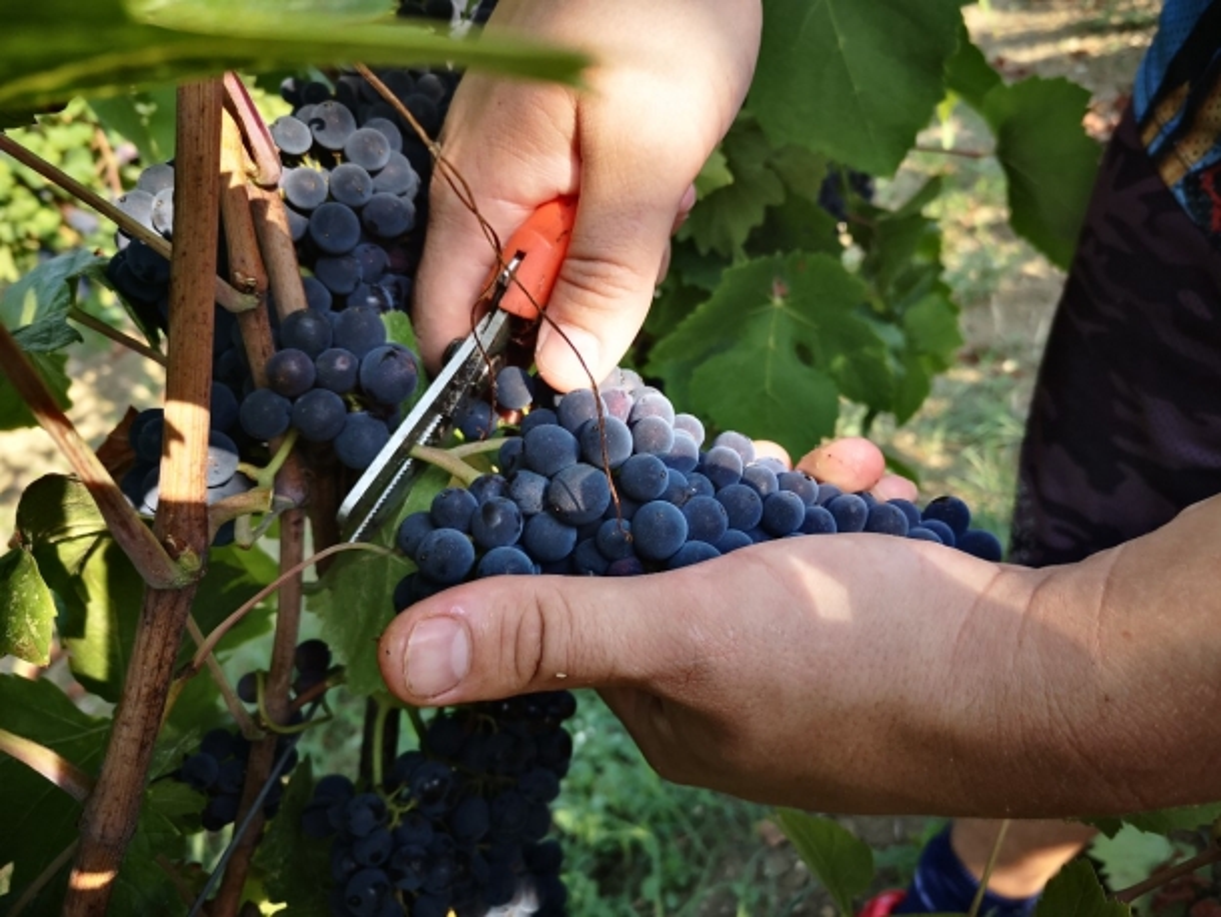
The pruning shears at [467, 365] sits 46.8 centimetres from the camera.
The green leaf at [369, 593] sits 47.2 centimetres from the camera.
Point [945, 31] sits 58.2 centimetres from the camera.
